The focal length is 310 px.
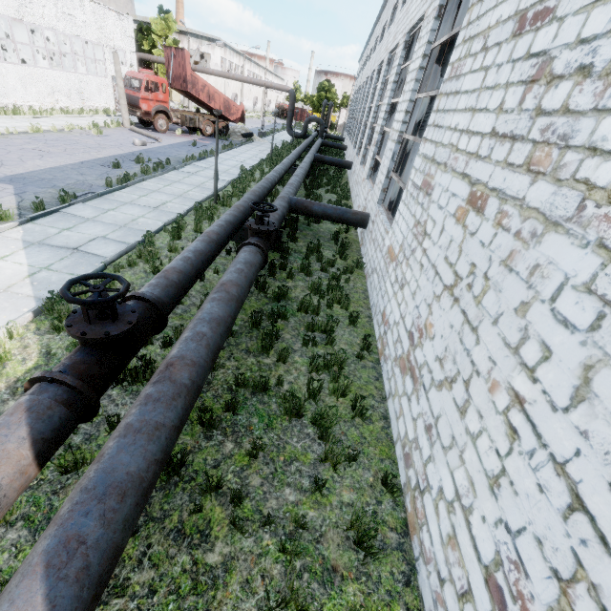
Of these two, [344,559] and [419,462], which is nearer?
[344,559]

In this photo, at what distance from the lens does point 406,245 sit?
6180 mm

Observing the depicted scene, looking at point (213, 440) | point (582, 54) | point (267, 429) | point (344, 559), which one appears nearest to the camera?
point (582, 54)

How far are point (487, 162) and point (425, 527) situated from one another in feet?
14.2

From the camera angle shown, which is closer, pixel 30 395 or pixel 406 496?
pixel 30 395

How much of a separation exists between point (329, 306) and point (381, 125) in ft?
31.4

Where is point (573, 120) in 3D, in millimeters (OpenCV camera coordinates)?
(2203, -1520, 2514)

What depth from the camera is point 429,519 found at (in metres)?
3.40

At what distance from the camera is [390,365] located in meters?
5.63

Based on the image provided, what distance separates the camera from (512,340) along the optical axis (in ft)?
8.84

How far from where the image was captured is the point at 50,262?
23.2ft

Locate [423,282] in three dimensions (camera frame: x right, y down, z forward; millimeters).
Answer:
(1901, -377, 4926)

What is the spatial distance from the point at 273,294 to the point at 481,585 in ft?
19.2

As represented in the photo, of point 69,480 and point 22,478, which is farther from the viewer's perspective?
point 69,480

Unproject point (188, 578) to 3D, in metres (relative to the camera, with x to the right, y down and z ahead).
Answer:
(-1.16, 2.71, 3.04)

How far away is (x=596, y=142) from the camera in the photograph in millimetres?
2254

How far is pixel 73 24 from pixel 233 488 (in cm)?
3585

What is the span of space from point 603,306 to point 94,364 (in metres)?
4.57

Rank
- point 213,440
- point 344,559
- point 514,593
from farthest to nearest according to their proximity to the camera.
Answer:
point 213,440
point 344,559
point 514,593

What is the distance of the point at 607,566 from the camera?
1643mm

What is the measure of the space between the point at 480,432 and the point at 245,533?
8.74 ft

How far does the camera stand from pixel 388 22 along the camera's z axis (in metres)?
18.3

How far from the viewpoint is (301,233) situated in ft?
38.4
